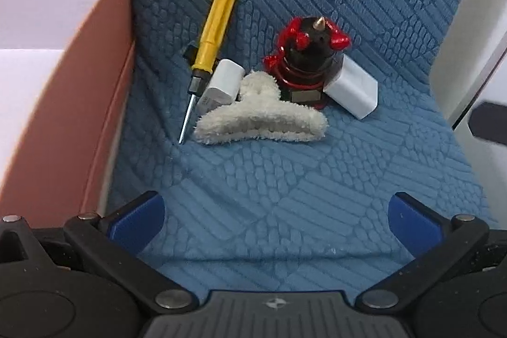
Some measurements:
Question: How wide is the white charger block at (353, 93), for grasping purposes?
Options: 34 mm | 56 mm | 92 mm
Answer: 56 mm

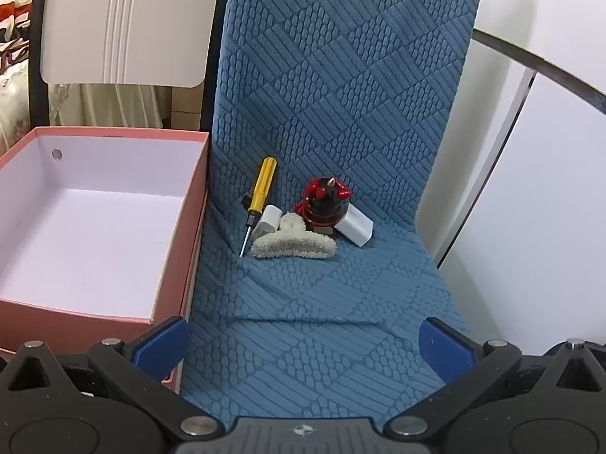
Question: How wide is the larger white charger block at (356, 227), for grasping purposes?
Options: 14 mm | 34 mm | 22 mm | 54 mm
Answer: 54 mm

